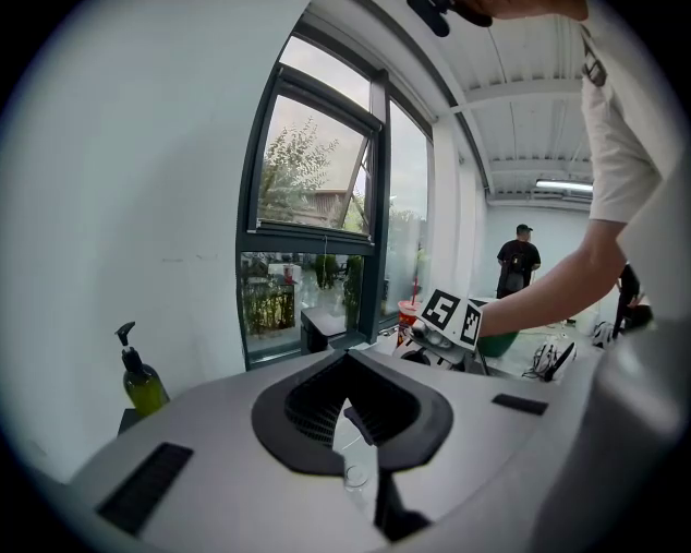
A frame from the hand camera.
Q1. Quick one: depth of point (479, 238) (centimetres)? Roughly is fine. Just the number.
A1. 237

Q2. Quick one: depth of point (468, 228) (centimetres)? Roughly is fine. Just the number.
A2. 194

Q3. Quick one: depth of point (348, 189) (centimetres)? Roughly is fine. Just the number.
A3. 89

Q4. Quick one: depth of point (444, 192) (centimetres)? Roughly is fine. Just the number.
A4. 131

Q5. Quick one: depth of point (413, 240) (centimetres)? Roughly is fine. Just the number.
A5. 161

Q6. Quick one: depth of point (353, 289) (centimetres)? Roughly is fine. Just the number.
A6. 113

